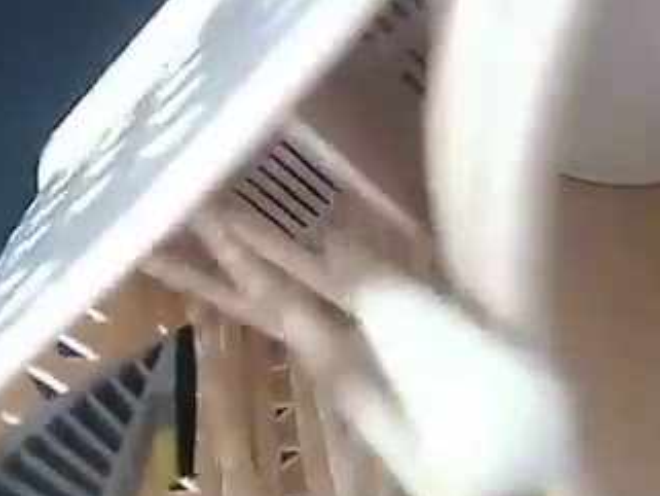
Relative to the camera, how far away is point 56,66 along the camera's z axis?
28.6cm

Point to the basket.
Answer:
[208,124]

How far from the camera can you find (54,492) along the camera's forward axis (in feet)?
0.316

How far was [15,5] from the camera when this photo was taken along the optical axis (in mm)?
296

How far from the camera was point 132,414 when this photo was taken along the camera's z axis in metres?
0.112

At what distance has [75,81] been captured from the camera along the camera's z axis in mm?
282

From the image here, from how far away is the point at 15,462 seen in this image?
9.8 cm
